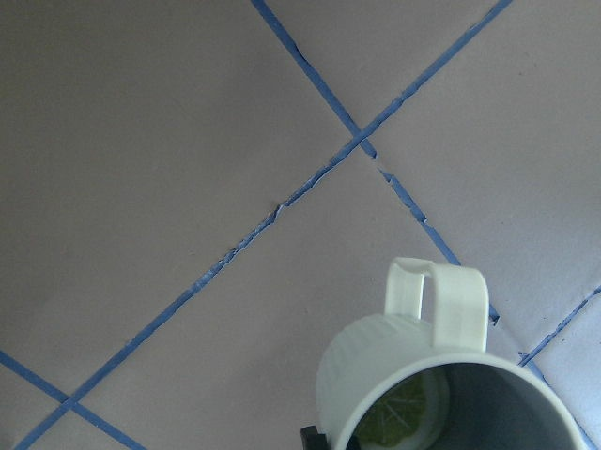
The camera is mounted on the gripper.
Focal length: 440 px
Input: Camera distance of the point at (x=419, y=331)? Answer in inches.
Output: 8.4in
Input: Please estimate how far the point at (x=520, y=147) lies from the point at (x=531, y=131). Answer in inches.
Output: 0.9in
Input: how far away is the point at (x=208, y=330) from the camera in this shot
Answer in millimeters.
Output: 456mm
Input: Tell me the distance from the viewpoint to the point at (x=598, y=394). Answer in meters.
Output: 0.647m
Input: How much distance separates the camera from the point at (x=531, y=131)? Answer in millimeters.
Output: 500mm
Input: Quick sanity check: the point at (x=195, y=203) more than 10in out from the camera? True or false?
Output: True
